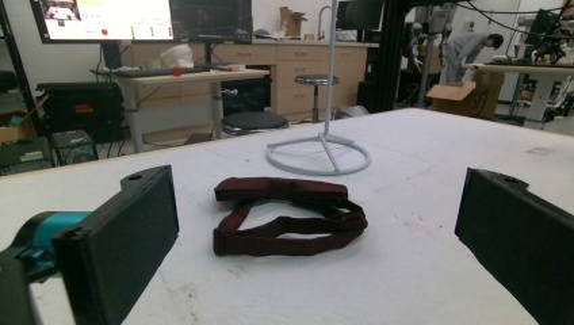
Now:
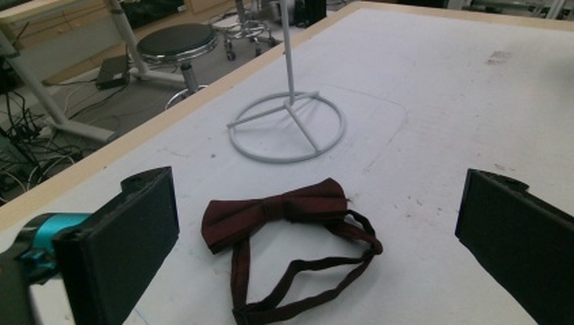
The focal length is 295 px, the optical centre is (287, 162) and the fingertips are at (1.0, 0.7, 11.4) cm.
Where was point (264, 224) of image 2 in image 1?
[269, 201]
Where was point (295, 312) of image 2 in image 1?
[268, 251]
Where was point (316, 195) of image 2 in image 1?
[320, 182]
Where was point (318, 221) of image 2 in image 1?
[317, 207]
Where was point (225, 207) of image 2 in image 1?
[241, 180]
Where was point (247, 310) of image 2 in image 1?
[226, 232]
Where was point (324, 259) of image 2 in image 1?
[308, 218]
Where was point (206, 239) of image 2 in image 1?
[216, 188]
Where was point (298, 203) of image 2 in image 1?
[302, 184]
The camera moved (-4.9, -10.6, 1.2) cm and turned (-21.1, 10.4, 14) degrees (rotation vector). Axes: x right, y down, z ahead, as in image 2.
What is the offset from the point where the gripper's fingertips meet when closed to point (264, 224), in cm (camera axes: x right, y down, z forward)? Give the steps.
Match in image 1: (269, 201)
Lens distortion: small
Corrected for the turn = (269, 201) rotated by (21.1, -10.4, -14) degrees = (210, 101)
Shift in y = 101 - 224 = -123 px
Pixels from centre = 101 - 162 = -61 px
Depth = (focal length × move down - pixels from centre × move ahead) / shift = (295 × (-10.6) - (-61) × 1.2) / (-123) = (-3127 - (-73.2)) / (-123) = -3053.8 / (-123) = 24.8 cm
Right of the camera = (x - centre x) × depth / focal length = (264 - 287) × 24.8 / 295 = -1.9 cm
Down from the camera = (y - centre y) × depth / focal length = (224 - 162) × 24.8 / 295 = 5.2 cm
Offset = (right, down, depth) - fingertips = (-1.9, 5.2, 24.8) - (1.0, 0.7, 11.4) = (-2.9, 4.5, 13.4) cm
Is that point where the fingertips would close? no
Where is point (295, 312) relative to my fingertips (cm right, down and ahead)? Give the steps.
Match in image 1: (268, 251)
Lens distortion: small
Corrected for the turn = (268, 251) rotated by (21.1, -10.4, -14) degrees = (224, 150)
Shift in y = 150 - 312 = -162 px
Pixels from centre = 150 - 162 = -12 px
Depth = (focal length × move down - pixels from centre × move ahead) / shift = (295 × (-10.6) - (-12) × 1.2) / (-162) = (-3127 - (-14.4)) / (-162) = -3112.6 / (-162) = 19.2 cm
Right of the camera = (x - centre x) × depth / focal length = (295 - 287) × 19.2 / 295 = 0.5 cm
Down from the camera = (y - centre y) × depth / focal length = (312 - 162) × 19.2 / 295 = 9.8 cm
Offset = (right, down, depth) - fingertips = (0.5, 9.8, 19.2) - (1.0, 0.7, 11.4) = (-0.5, 9.1, 7.8) cm
Is that point where the fingertips would close? no
